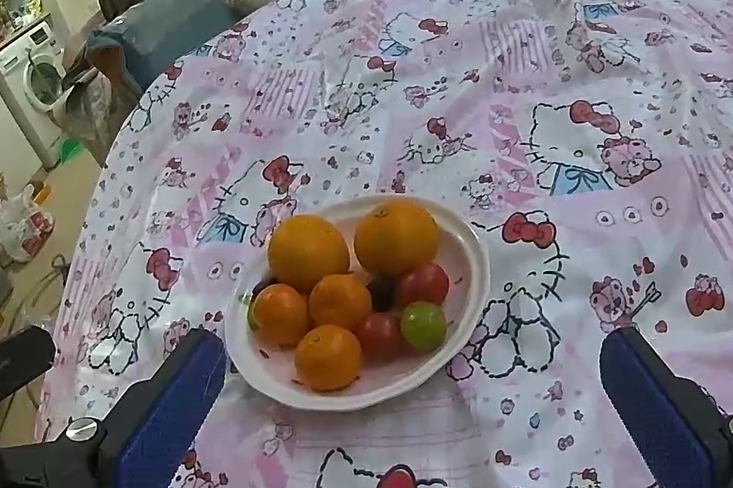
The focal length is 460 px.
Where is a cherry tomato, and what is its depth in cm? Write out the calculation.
Location: (428, 283)
Opposite edges: (397, 287), (449, 282)
Size in the image = √((449 − 397)² + (287 − 282)²) = 52 px
Real size ≈ 3.5 cm
Depth = focal length × real size ÷ size in the image = 460 × 3.5 ÷ 52 = 31.0 cm
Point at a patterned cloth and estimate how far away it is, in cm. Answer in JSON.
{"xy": [684, 152], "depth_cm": 32.4}
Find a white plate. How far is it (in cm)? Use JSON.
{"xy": [267, 366], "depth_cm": 29.0}
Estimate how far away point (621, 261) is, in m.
0.290
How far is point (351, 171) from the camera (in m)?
0.436
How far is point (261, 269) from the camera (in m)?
0.359
